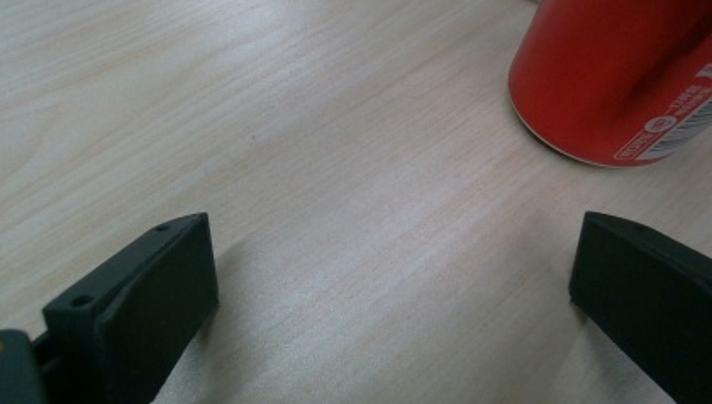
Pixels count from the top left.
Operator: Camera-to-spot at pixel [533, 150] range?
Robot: 11.7 cm
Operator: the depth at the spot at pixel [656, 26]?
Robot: 7.6 cm
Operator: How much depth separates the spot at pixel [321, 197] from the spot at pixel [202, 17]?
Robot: 3.6 cm
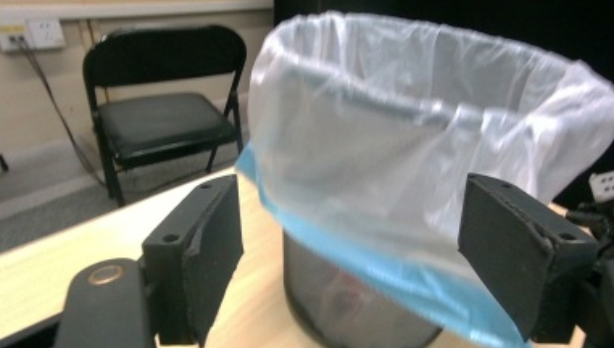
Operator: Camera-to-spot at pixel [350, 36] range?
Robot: 33.6 cm
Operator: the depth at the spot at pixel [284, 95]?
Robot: 20.9 cm
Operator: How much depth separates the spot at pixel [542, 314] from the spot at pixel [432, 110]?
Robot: 9.5 cm
